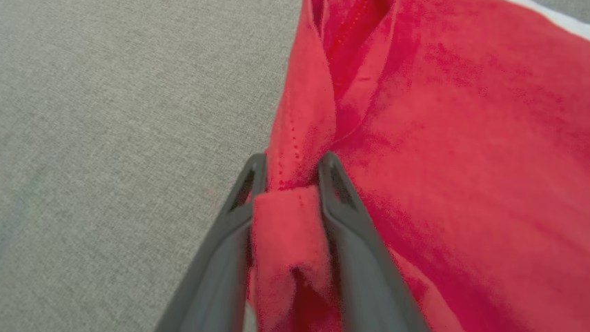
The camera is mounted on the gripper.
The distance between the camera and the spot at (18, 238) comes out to 18 cm.
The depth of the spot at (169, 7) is 24 cm.
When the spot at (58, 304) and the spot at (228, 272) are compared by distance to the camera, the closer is the spot at (228, 272).
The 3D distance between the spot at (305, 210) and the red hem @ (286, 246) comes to 1 cm.
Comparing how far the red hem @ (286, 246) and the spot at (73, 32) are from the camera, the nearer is the red hem @ (286, 246).
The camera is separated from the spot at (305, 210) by 8 cm.
